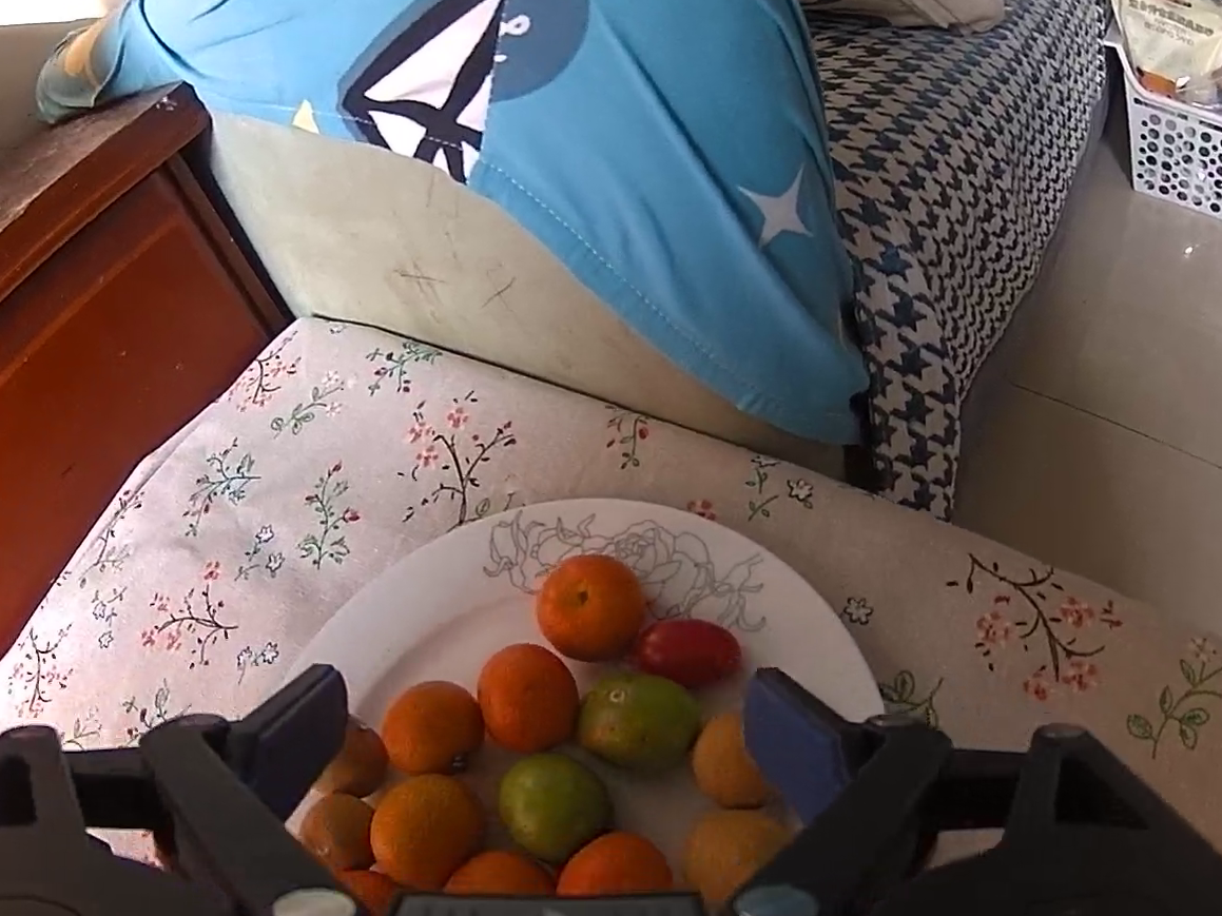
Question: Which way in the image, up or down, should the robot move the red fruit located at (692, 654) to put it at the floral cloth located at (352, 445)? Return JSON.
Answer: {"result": "up"}

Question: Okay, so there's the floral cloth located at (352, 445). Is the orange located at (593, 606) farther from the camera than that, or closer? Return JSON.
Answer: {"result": "closer"}

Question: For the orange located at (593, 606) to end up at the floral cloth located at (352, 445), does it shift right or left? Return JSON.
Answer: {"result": "left"}

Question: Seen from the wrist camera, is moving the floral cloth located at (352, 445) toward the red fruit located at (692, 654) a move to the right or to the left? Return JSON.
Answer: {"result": "right"}

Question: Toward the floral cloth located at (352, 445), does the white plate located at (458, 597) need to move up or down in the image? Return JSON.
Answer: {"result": "up"}

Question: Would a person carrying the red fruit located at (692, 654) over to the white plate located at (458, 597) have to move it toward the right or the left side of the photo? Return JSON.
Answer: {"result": "left"}

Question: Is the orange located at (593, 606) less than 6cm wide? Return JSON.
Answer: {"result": true}

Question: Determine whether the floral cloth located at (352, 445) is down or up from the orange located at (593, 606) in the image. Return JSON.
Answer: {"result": "up"}

